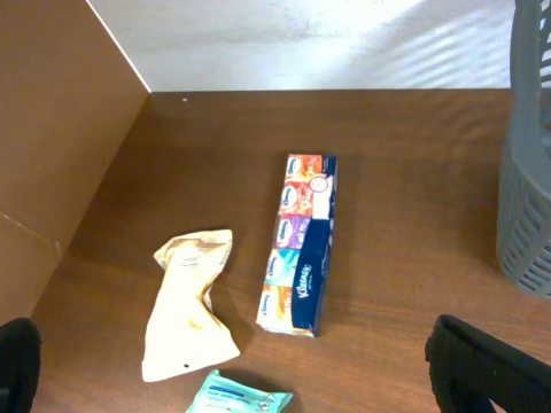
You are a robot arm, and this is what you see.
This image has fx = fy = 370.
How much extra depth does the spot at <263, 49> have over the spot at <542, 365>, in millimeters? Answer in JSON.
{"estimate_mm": 604}
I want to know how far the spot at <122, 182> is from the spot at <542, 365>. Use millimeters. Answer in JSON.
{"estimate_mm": 762}
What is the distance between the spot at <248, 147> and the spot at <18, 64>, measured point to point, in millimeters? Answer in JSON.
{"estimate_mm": 402}
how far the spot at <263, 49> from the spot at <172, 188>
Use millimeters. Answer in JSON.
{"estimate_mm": 305}
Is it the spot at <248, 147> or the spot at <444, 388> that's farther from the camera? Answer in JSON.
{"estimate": "spot at <248, 147>"}
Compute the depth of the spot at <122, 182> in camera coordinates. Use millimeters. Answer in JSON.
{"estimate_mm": 737}
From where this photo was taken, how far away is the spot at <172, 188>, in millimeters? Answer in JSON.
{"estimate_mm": 696}
